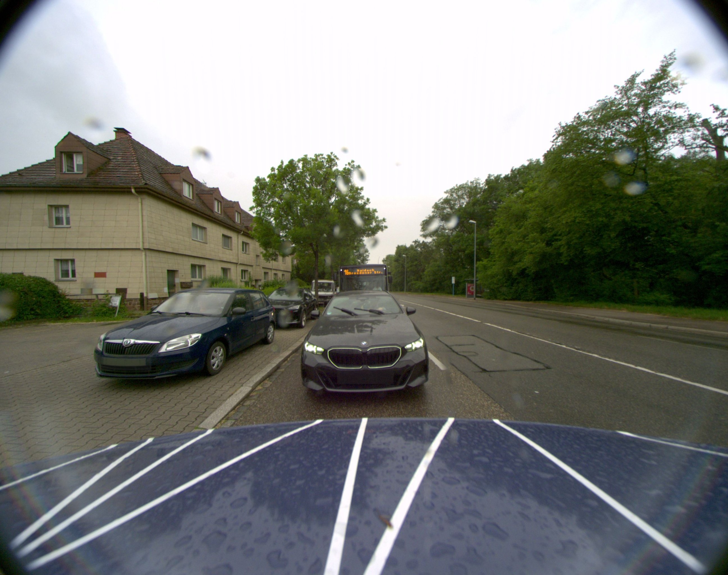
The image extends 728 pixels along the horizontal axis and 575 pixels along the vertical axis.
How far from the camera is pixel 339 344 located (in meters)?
3.70

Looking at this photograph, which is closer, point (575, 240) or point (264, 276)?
point (575, 240)

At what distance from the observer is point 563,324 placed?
11279 mm

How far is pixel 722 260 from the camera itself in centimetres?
1122

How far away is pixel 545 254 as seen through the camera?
20.6 metres

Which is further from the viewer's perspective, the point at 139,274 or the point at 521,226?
the point at 521,226

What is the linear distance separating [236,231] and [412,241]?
5547 centimetres

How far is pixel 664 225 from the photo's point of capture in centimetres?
1375

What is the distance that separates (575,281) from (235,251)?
2845 cm

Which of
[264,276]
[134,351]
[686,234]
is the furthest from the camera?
[264,276]

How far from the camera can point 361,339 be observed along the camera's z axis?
378 cm

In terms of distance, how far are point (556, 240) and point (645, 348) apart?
1789cm

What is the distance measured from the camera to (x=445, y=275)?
49.3m

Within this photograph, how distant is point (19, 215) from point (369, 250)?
34604 mm

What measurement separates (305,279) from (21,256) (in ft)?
87.5

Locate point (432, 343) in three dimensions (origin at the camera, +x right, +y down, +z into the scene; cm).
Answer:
(194, 153, 741)

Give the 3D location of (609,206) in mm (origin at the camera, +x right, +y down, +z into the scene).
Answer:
(13105, -4519, 13747)

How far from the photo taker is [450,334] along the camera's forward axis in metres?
8.61

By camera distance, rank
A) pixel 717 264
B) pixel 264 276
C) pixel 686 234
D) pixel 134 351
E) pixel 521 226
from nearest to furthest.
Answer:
pixel 134 351
pixel 717 264
pixel 686 234
pixel 521 226
pixel 264 276

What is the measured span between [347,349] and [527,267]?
26923 mm

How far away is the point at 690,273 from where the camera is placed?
46.7ft

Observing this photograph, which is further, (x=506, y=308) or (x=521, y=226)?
(x=521, y=226)

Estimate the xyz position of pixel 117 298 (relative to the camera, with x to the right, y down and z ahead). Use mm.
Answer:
(-12433, 398, 12838)
